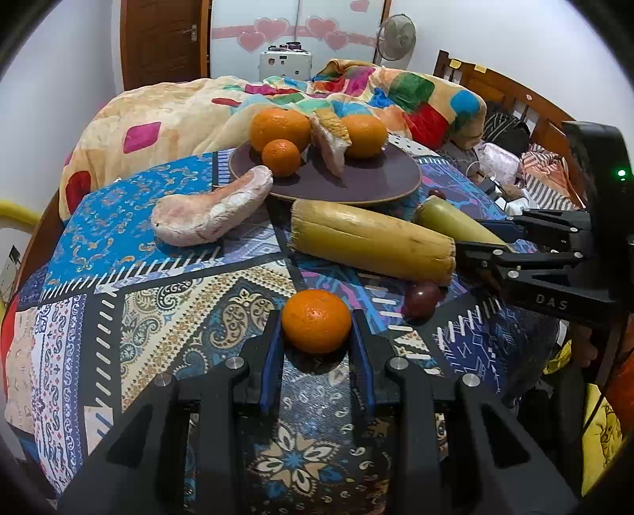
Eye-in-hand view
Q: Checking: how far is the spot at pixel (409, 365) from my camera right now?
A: 0.073 m.
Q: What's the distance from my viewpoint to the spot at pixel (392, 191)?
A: 0.208 m.
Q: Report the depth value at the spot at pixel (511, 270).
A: 0.109 m.
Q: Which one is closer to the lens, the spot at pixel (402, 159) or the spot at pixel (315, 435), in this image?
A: The spot at pixel (315, 435).
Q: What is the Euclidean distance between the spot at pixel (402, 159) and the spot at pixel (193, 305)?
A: 0.251 m.
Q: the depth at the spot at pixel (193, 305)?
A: 0.131 m.
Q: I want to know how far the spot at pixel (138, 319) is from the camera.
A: 0.117 m.
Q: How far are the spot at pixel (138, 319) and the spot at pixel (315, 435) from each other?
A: 0.121 m.
